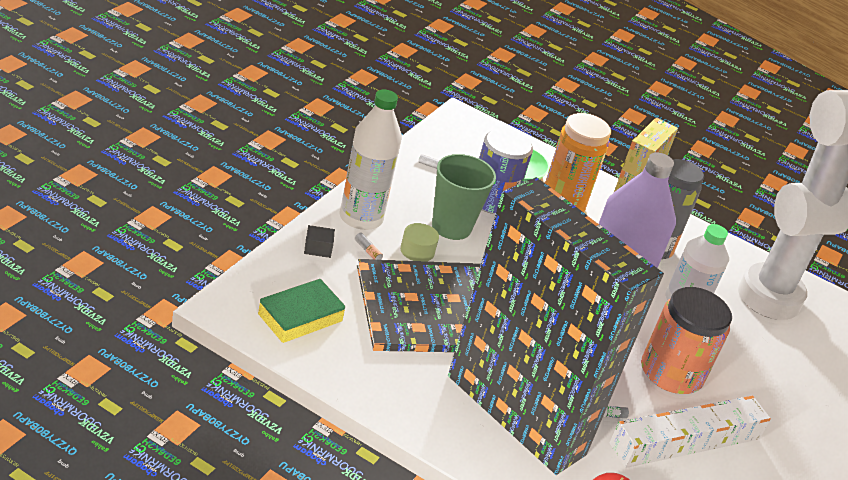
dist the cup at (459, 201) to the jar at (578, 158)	0.7 ft
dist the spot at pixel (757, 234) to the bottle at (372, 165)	6.1 ft
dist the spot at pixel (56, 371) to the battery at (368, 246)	3.2 ft
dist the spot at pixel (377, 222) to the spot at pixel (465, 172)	0.5 ft
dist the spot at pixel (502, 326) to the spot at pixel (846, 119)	1.8 ft
